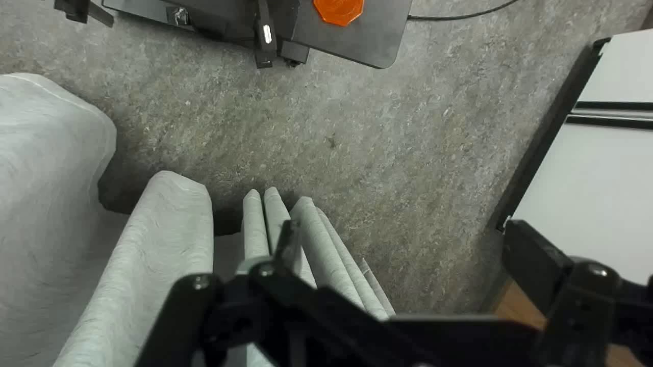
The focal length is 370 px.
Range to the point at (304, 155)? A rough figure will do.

about 143 cm

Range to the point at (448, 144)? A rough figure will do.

about 157 cm

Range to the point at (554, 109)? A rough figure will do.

about 166 cm

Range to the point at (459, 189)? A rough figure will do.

about 163 cm

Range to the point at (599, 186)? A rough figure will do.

about 138 cm

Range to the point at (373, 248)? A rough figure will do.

about 160 cm

